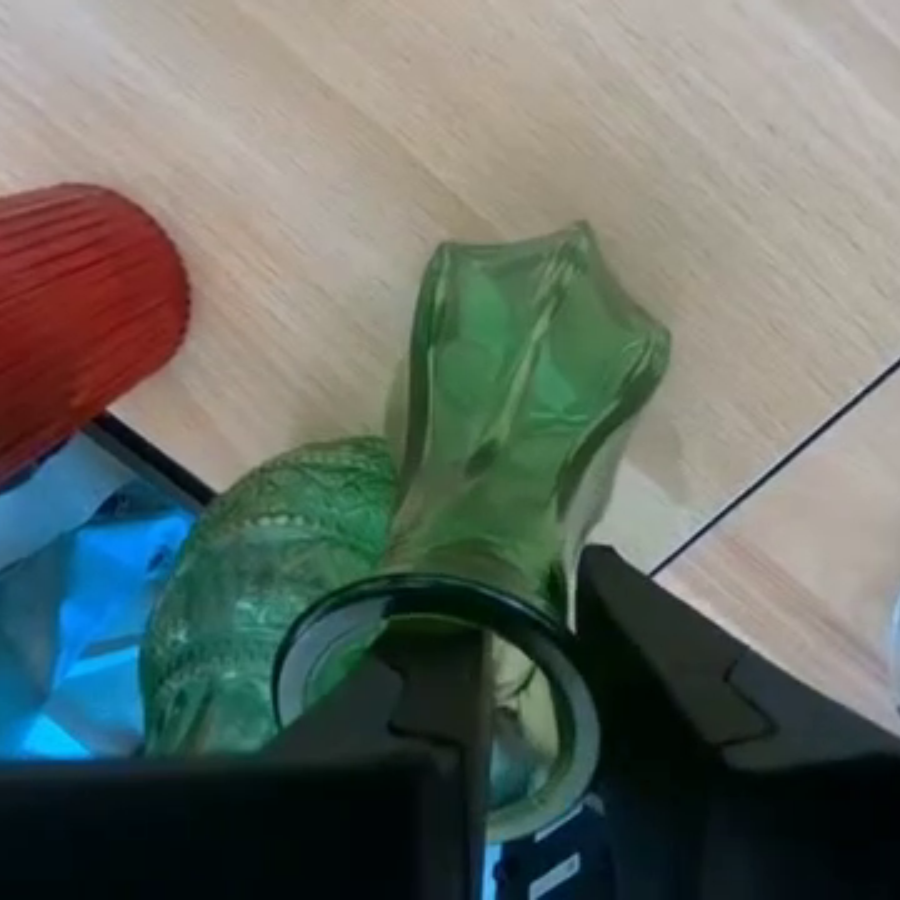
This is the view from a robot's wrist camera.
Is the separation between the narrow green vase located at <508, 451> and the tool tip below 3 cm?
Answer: yes
